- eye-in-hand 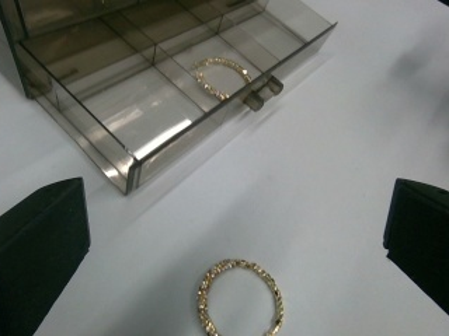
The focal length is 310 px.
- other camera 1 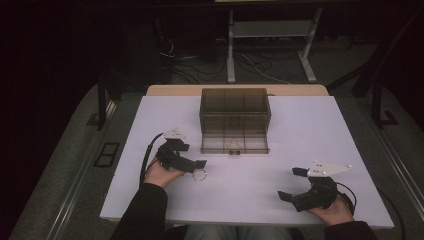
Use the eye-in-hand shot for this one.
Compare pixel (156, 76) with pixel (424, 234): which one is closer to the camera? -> pixel (424, 234)
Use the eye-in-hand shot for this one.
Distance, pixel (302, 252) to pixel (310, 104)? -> 0.126 m
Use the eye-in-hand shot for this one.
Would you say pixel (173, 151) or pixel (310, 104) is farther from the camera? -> pixel (310, 104)
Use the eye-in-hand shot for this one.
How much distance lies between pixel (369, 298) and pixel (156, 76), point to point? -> 0.196 m
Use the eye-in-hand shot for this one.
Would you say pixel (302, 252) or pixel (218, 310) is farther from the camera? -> pixel (302, 252)
